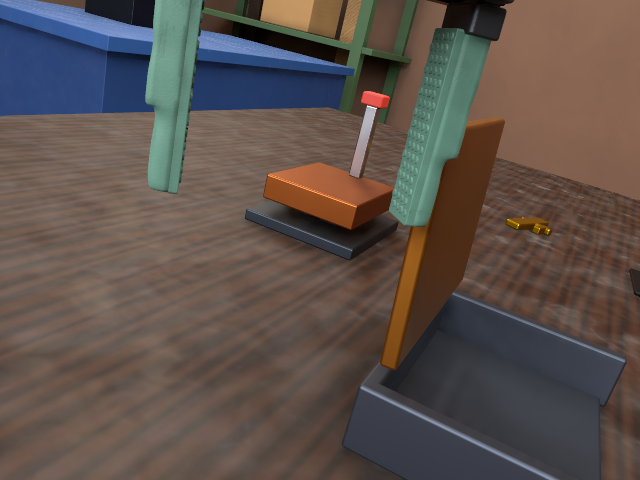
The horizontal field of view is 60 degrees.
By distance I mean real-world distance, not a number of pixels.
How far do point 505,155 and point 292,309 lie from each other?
2.48 metres

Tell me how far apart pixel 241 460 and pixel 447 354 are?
0.586 feet

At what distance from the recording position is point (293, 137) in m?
1.03

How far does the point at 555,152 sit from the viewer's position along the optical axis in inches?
101.04

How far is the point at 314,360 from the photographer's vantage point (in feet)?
1.15

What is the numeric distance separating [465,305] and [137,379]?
0.23 meters

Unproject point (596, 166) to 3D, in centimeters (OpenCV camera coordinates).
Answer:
(124.4, -33.1, 250.6)

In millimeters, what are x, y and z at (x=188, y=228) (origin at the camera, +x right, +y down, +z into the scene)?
(-119, -10, 504)

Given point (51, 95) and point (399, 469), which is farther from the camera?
point (51, 95)

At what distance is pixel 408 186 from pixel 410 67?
2.71m

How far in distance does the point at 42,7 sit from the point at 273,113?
67.8cm

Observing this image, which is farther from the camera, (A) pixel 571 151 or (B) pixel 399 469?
(A) pixel 571 151

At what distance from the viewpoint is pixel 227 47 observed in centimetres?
160.7

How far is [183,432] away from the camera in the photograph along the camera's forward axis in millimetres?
265

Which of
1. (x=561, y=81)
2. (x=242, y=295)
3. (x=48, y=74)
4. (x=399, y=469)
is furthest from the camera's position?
(x=561, y=81)

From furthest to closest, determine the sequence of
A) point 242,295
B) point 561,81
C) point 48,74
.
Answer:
point 561,81
point 48,74
point 242,295

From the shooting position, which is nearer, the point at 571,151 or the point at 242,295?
the point at 242,295

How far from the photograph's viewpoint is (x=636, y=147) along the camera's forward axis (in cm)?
242.3

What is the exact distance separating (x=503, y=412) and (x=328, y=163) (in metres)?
0.61

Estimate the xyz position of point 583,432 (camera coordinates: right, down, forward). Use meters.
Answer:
(0.157, 0.115, 0.333)

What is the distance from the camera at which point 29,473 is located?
224mm

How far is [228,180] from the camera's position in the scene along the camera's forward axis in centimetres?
67.6

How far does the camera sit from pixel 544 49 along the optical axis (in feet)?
8.18
